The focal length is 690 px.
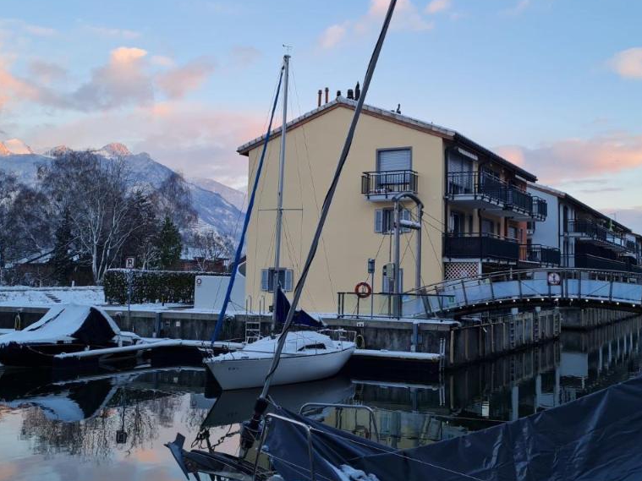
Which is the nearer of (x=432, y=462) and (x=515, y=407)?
(x=432, y=462)

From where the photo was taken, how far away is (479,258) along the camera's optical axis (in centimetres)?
3568

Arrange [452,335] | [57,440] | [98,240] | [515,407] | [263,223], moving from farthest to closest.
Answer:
[98,240] > [263,223] > [452,335] > [515,407] > [57,440]

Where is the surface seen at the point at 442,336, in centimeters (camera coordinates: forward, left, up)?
(2827, -507, -396)

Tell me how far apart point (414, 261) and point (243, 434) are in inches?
1160

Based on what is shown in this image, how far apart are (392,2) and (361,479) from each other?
4429 millimetres

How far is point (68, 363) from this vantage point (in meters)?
29.9

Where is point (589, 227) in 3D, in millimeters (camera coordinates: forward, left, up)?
(61500, -24745, 1152)

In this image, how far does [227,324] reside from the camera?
3413cm

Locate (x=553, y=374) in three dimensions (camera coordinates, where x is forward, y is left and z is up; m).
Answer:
(30.69, -10.61, -6.10)

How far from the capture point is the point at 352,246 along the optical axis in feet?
123

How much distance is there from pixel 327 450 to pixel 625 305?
23005 millimetres

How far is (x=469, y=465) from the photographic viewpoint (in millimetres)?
5516

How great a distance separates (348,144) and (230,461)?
3.45m

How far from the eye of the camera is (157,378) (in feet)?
92.7

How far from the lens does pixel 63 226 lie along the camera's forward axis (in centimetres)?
6638

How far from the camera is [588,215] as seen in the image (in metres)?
68.4

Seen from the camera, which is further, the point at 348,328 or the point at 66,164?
the point at 66,164

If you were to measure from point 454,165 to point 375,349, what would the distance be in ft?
44.7

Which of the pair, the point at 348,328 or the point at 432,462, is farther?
the point at 348,328

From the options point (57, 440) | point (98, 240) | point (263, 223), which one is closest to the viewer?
point (57, 440)

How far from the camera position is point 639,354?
39250 millimetres

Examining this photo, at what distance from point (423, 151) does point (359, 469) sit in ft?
103
